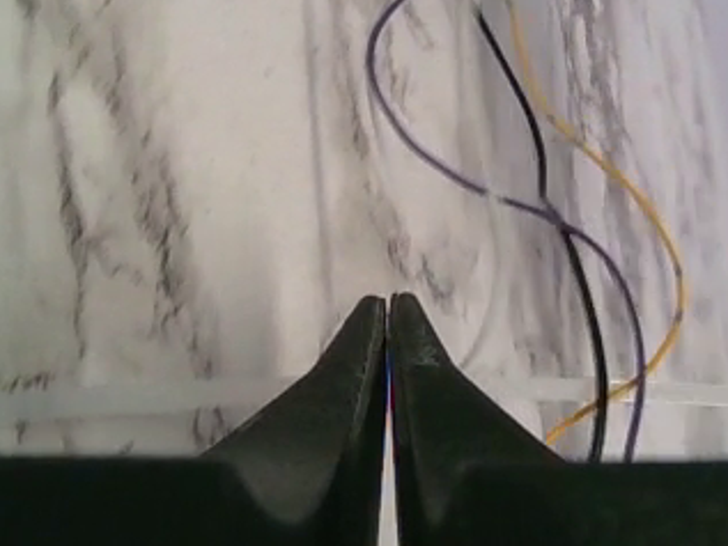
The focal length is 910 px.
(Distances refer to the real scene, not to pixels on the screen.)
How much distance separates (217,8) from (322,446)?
128mm

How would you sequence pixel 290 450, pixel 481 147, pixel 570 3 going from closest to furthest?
pixel 290 450, pixel 481 147, pixel 570 3

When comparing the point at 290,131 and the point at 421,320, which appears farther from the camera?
the point at 290,131

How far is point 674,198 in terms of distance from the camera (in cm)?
51.2

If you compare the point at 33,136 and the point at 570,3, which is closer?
the point at 33,136

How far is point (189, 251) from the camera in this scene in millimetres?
175

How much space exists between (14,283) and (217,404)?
5.0cm

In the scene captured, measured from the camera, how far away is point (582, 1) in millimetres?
409

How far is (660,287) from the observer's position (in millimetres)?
463

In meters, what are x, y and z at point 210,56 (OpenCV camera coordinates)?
(-0.032, -0.045, 0.186)

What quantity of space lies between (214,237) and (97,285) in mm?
32

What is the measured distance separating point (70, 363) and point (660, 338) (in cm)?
36.1

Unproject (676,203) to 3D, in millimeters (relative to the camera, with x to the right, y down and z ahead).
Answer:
(182, -41, 517)

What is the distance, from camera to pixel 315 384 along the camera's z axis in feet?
0.345

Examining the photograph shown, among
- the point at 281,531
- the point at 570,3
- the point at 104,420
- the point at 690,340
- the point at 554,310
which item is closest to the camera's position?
the point at 281,531

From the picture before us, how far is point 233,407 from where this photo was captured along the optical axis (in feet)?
0.593

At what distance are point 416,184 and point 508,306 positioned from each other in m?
0.065

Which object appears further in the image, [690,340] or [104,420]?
[690,340]

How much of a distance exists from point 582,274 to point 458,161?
4.13 inches

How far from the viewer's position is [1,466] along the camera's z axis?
35 mm

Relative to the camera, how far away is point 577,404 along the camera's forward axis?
34.1cm

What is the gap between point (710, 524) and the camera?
3.2 centimetres

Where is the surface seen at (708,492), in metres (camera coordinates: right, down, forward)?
(0.013, 0.008, 0.033)
